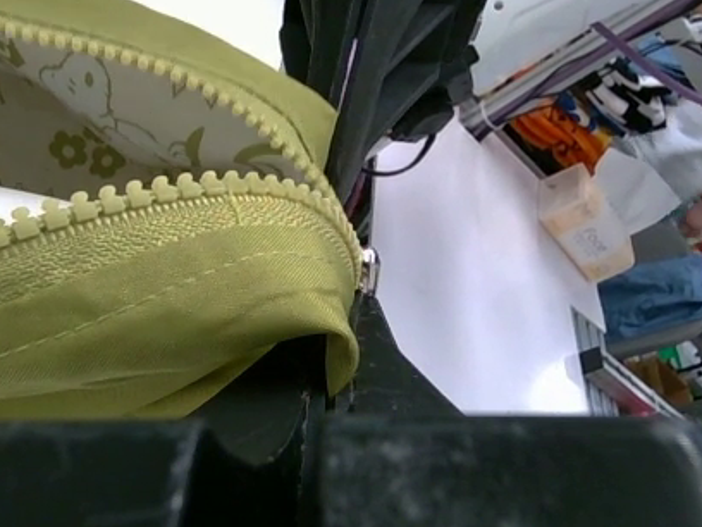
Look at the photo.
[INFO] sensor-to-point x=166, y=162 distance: 14.8 cm
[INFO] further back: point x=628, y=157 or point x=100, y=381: point x=628, y=157
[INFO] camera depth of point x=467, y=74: 45.6 cm
